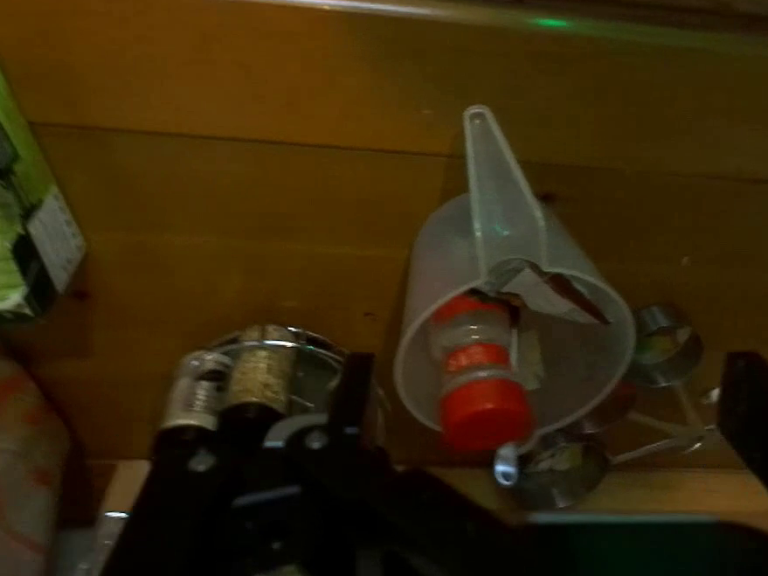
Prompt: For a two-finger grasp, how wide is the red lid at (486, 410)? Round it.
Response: Around 2 inches across.

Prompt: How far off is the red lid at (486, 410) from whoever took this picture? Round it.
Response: Looks like 14 inches.

